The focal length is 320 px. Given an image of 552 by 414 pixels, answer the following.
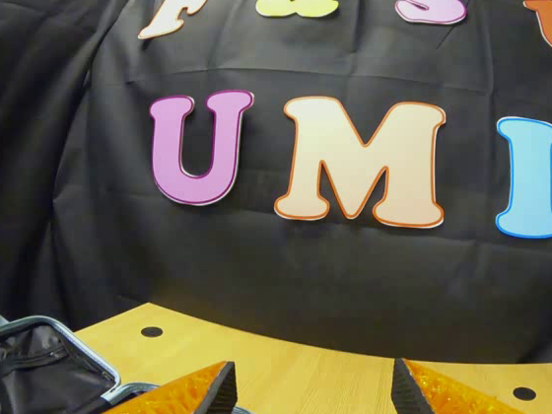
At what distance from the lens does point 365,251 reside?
2.132 ft

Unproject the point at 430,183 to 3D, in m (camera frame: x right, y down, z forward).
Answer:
(0.331, -0.062, 0.619)

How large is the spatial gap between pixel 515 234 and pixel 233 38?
90.8 centimetres

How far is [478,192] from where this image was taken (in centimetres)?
57.8

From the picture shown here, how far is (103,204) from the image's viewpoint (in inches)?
34.03

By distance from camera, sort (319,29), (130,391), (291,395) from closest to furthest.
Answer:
(130,391)
(291,395)
(319,29)

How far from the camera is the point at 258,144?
723 mm

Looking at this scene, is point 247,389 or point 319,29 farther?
point 319,29

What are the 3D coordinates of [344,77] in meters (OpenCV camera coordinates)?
(0.152, -0.353, 0.677)

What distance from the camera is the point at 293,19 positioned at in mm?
719

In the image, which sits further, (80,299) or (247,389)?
(80,299)

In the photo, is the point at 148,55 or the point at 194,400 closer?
the point at 194,400

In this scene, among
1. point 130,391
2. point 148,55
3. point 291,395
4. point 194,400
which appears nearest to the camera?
point 194,400

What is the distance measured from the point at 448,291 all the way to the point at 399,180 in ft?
0.98

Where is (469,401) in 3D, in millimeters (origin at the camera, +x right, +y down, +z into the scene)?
(72, 84, 80)

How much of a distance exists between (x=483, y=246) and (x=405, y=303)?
0.23 meters

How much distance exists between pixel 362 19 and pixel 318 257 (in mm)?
709

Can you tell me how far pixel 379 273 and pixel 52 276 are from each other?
3.398 ft

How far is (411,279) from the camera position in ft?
2.01

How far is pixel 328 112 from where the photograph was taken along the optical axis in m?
0.68

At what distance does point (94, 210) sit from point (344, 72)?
845 mm

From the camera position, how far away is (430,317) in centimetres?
59.1

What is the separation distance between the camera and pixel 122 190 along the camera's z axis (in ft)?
2.75
